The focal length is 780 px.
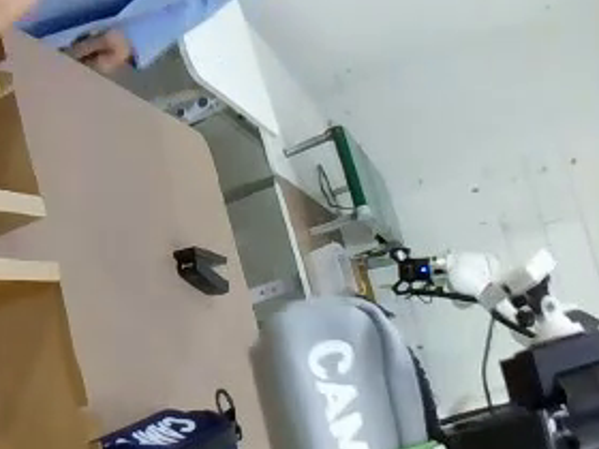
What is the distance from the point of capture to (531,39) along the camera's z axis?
3.630 meters

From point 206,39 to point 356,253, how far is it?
1.220 m

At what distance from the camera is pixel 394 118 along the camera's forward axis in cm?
374.3

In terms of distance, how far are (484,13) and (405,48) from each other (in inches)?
16.51

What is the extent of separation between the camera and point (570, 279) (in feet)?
11.113

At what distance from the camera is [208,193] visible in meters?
1.208

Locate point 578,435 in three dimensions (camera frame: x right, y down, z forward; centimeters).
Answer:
(18.9, 13.3, 48.2)

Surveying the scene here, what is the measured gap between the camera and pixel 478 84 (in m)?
3.664

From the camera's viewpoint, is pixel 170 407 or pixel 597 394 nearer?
pixel 597 394

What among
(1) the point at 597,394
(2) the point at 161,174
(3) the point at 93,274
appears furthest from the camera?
(2) the point at 161,174

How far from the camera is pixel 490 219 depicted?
3547 mm

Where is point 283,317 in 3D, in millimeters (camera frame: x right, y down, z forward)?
(-9, 56, 469)

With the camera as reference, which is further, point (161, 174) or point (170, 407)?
point (161, 174)

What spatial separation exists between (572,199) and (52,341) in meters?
3.250

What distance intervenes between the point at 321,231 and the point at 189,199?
1232 mm

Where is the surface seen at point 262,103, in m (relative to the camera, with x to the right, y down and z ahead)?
(-0.085, -0.290, 1.850)

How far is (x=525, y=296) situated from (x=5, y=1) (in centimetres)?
43.5

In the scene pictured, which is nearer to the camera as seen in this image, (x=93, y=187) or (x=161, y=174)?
(x=93, y=187)

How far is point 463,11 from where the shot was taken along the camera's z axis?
11.292 feet

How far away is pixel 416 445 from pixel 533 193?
126.45 inches

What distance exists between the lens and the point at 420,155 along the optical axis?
3.683 meters

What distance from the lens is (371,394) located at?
47.6 cm

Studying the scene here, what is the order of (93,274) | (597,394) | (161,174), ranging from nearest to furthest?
(597,394) → (93,274) → (161,174)
